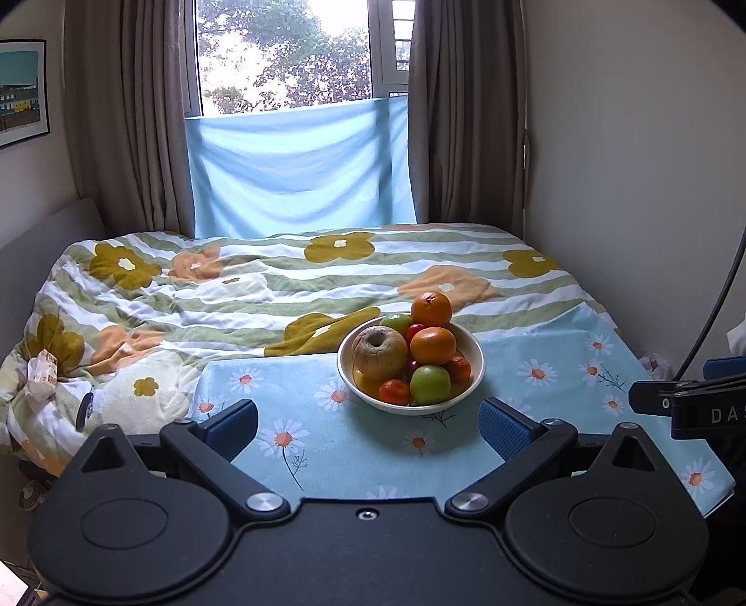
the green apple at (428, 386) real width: 0.048 m.
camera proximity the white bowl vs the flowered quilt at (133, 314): The white bowl.
